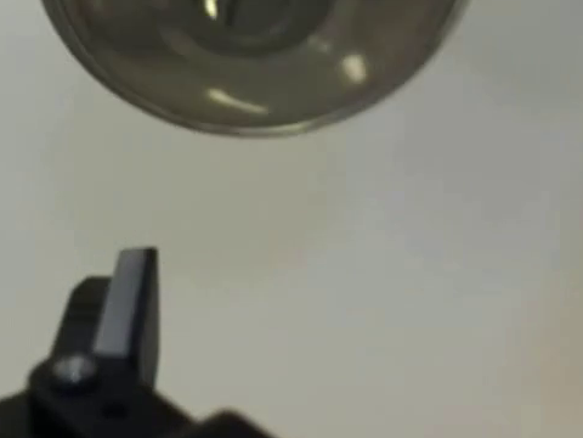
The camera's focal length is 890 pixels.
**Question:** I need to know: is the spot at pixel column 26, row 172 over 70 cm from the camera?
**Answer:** No.

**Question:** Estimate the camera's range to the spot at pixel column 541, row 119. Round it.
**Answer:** 30 cm or so.

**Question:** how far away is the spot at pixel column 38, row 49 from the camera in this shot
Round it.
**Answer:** Around 28 cm.

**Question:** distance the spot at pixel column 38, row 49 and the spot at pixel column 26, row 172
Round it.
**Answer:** Estimated: 5 cm.

